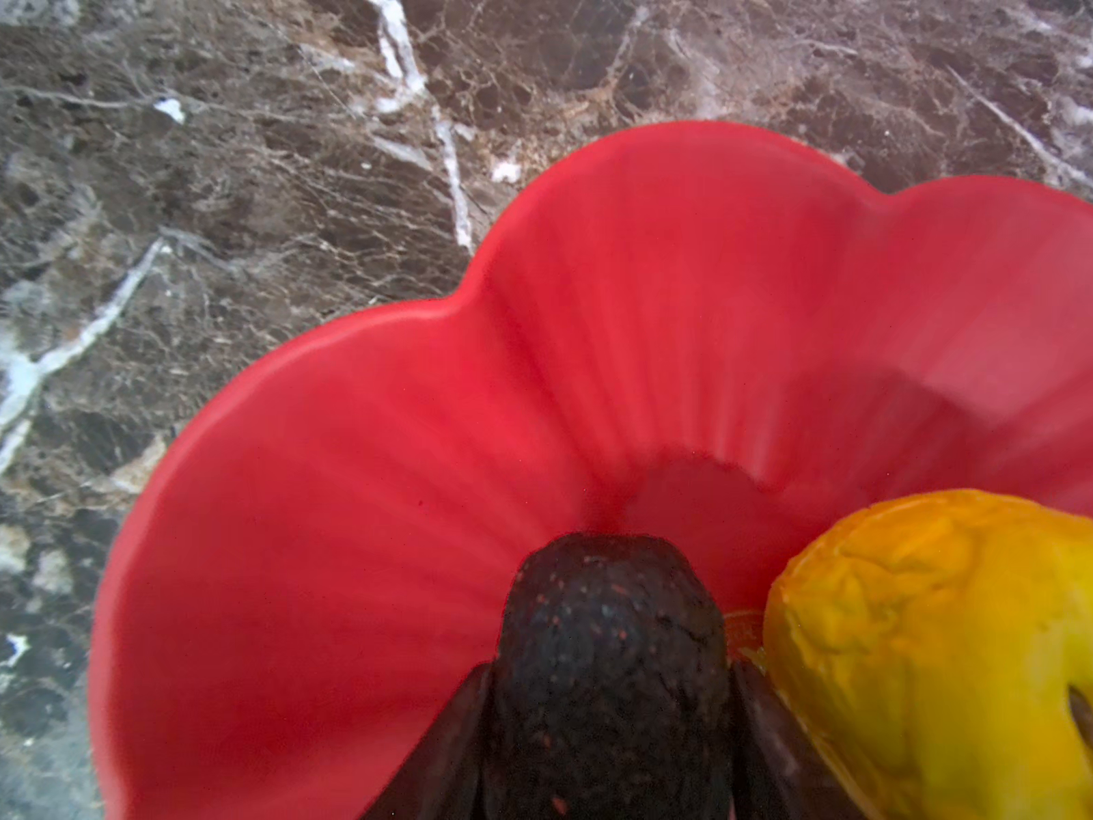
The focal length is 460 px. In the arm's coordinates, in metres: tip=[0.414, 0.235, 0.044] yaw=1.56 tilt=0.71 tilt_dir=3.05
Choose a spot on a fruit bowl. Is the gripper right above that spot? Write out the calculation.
Fruit bowl: pixel (731, 346)
Going straight down, the gripper lands at: (605, 679)
Error right in the image ≈ 0.031 m
Error up in the image ≈ 0.068 m
Image right, in the arm's axes = (cos(yaw), sin(yaw)) = (cos(1.56), sin(1.56)) = (0.011, 1.000)
Image up, in the arm's axes = (-sin(yaw), cos(yaw)) = (-1.000, 0.011)
Move = error right · image right + error up · image up = 0.031 · (0.011, 1.000) + 0.068 · (-1.000, 0.011) = (-0.068, 0.032) m
Target = tip + move = (0.414, 0.235) + (-0.068, 0.032) = (0.346, 0.267) m
Length of the move = √((-0.068)² + 0.032²) = 0.075 m
Lined up (within 0.02 m)? 0.075 ≥ 0.02, so no
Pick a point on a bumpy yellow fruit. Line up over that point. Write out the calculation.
Bumpy yellow fruit: pixel (967, 602)
Going straight down, the gripper lands at: (605, 679)
Error right in the image ≈ 0.055 m
Error up in the image ≈ 0.017 m
Image right, in the arm's axes = (cos(yaw), sin(yaw)) = (cos(1.56), sin(1.56)) = (0.011, 1.000)
Image up, in the arm's axes = (-sin(yaw), cos(yaw)) = (-1.000, 0.011)
Move = error right · image right + error up · image up = 0.055 · (0.011, 1.000) + 0.017 · (-1.000, 0.011) = (-0.016, 0.055) m
Target = tip + move = (0.414, 0.235) + (-0.016, 0.055) = (0.398, 0.290) m
Length of the move = √((-0.016)² + 0.055²) = 0.057 m
Lined up to begin with (within 0.02 m)? 0.057 ≥ 0.02, so no
